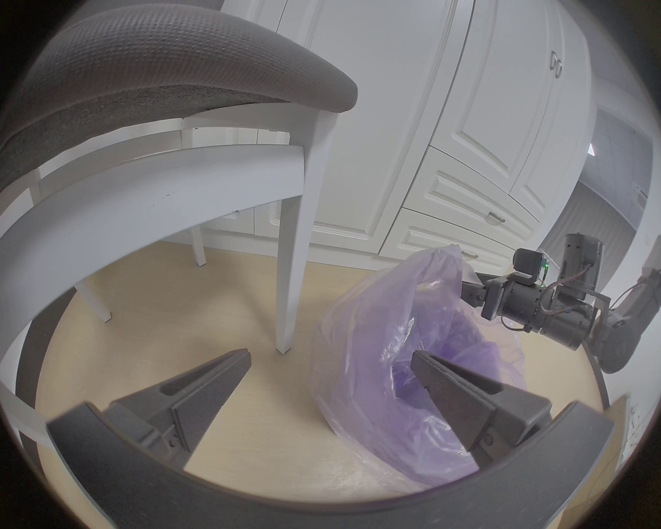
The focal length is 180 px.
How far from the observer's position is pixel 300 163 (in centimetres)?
12.2

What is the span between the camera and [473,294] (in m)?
0.20

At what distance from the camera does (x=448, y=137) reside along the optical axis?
338 millimetres

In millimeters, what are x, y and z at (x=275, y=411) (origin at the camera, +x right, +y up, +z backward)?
(-102, -275, -271)

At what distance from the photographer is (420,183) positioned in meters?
0.43

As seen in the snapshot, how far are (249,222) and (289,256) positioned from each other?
1.207ft

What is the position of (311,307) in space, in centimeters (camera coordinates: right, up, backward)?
(-5.0, -11.4, -47.9)

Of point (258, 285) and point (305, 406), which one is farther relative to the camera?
point (258, 285)

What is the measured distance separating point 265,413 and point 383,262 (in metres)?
0.56

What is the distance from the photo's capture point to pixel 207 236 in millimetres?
503

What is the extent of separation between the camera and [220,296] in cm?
42.5

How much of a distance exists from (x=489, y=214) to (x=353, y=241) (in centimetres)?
50.9

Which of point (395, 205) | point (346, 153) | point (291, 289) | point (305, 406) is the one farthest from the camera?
point (395, 205)

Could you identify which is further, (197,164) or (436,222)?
(436,222)

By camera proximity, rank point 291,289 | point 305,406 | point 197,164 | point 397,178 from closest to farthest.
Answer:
point 197,164 → point 291,289 → point 305,406 → point 397,178

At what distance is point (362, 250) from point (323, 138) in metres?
0.47

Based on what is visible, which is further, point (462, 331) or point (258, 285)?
point (258, 285)

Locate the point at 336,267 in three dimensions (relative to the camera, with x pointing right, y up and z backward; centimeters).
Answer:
(2.3, -0.9, -62.1)

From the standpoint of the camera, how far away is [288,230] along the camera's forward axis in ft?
0.56

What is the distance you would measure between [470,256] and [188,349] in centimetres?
95.5

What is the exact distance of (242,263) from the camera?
1.730 feet

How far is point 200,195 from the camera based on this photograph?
70mm

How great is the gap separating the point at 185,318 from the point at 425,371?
0.49 meters
